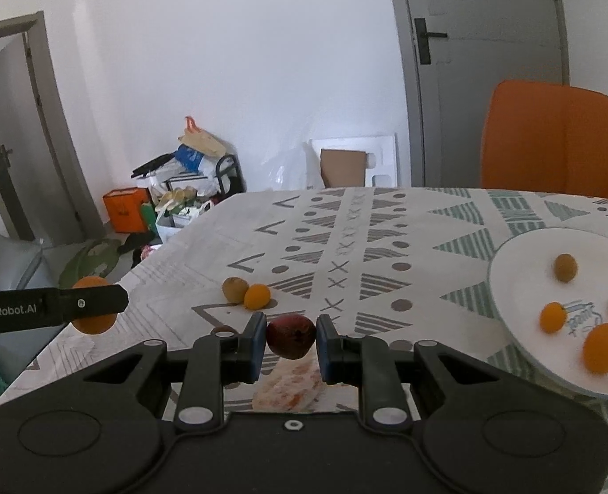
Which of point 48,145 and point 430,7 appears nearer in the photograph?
point 430,7

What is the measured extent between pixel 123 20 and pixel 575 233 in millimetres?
2558

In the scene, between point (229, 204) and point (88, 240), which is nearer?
point (229, 204)

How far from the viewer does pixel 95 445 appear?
4.1 centimetres

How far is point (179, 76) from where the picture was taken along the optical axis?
177.2cm

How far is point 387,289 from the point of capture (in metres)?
0.307

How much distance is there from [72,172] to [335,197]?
2.614 meters

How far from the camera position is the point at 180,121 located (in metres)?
1.942

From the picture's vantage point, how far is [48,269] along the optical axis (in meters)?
1.322

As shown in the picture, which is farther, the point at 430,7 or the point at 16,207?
the point at 16,207

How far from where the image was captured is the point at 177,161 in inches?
74.98

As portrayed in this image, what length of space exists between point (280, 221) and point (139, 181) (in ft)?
5.944

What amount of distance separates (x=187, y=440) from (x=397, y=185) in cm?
175.3

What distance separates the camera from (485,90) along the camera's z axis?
4.268 feet

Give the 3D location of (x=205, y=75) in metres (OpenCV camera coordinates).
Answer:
(-0.581, -1.020, 1.724)

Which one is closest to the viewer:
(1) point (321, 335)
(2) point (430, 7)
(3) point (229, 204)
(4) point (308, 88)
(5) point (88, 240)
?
(1) point (321, 335)

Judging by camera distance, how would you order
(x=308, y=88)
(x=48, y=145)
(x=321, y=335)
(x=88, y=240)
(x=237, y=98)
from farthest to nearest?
(x=88, y=240) > (x=48, y=145) > (x=237, y=98) > (x=308, y=88) > (x=321, y=335)

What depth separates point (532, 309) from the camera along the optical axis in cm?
23.6

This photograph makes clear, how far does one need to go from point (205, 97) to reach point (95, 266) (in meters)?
1.410

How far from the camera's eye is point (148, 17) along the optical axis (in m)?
1.587

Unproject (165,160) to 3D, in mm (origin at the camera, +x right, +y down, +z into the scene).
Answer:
(-877, -553, 1937)

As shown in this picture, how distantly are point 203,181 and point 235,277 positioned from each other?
5.281ft

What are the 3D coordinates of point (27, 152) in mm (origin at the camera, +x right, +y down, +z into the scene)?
(-2373, -808, 2028)
